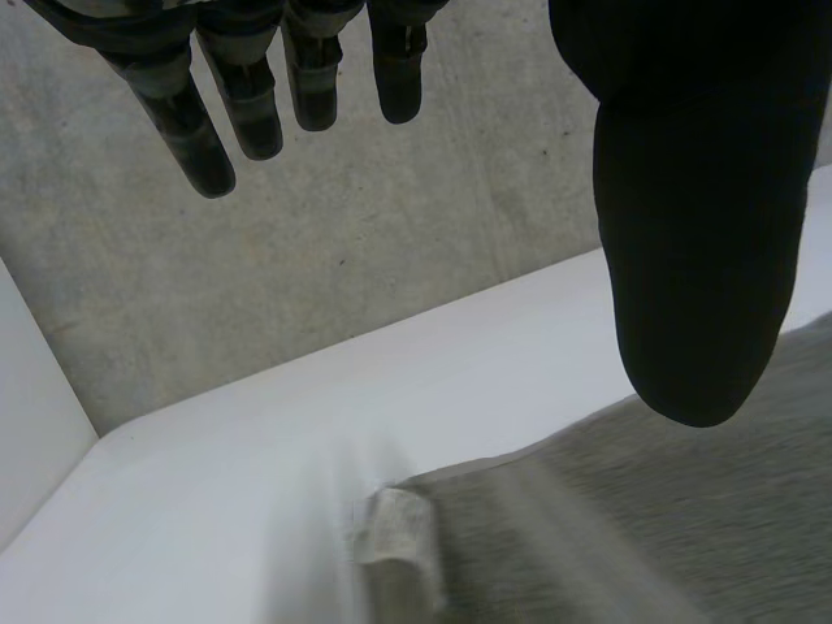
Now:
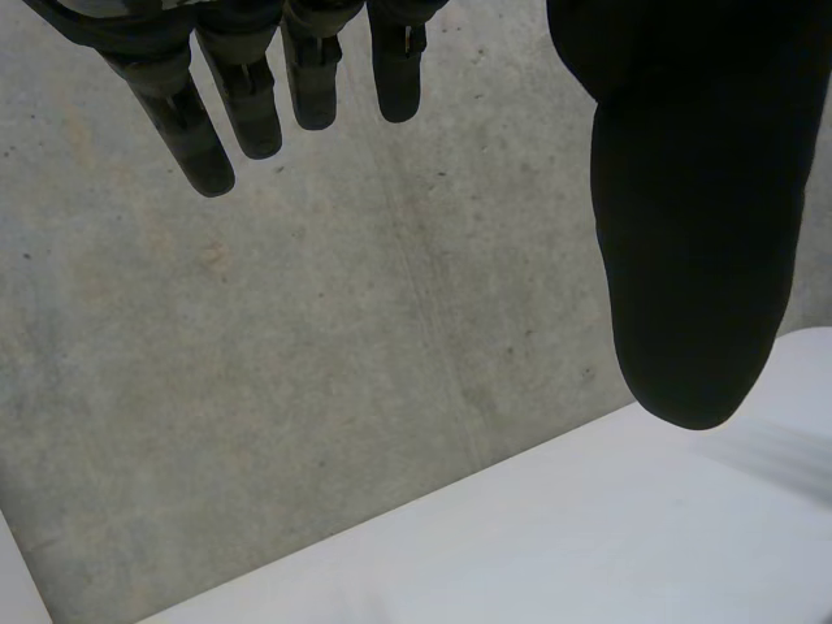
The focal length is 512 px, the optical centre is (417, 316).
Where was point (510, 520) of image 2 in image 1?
[541, 305]
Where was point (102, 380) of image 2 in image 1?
[107, 154]
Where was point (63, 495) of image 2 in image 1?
[77, 277]
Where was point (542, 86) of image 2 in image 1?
out of view
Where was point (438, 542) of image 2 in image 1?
[465, 328]
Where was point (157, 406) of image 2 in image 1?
[168, 187]
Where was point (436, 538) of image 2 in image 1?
[462, 326]
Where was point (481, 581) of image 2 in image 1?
[512, 345]
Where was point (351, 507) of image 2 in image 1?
[373, 310]
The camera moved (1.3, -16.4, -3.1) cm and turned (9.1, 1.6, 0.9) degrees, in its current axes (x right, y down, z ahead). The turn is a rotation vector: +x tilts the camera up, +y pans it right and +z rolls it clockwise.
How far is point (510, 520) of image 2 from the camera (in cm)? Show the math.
Match in image 1: (541, 305)
Lens distortion: small
Without the rotation = (541, 305) rotated by (-9.1, -1.6, -0.9) degrees = (527, 385)
Disparity in y = 385 - 520 = -135 px
Pixels from centre = 385 - 316 = 69 px
Depth = (focal length · move down - pixels from centre · move ahead) / disparity = (512 · (-16.4) - 69 · (-3.1)) / (-135) = (-8396.8 - (-213.9)) / (-135) = -8182.9 / (-135) = 60.6 cm
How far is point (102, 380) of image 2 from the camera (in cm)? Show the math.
Match in image 1: (107, 154)
Lens distortion: small
Without the rotation = (107, 154) rotated by (-9.1, -1.6, -0.9) degrees = (97, 243)
Disparity in y = 243 - 380 = -137 px
Pixels from centre = 243 - 316 = -73 px
Depth = (focal length · move down - pixels from centre · move ahead) / disparity = (512 · (-16.4) - (-73) · (-3.1)) / (-137) = (-8396.8 - 226.3) / (-137) = -8623.1 / (-137) = 62.9 cm
